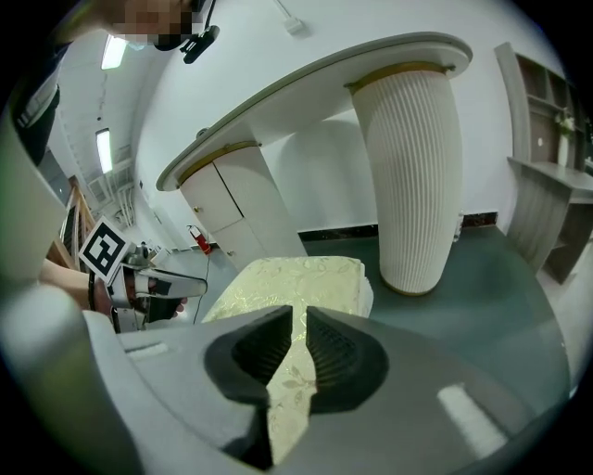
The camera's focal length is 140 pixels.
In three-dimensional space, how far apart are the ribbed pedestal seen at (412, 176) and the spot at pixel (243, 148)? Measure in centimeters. 53.8 cm.
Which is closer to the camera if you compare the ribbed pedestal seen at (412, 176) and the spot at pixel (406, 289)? The ribbed pedestal seen at (412, 176).
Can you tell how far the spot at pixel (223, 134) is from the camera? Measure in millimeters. 298 mm.
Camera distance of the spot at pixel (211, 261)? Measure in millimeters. 1664 mm.
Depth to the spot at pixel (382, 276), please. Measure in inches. 22.5 in.
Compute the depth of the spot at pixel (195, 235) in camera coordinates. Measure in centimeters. 165.7 cm.
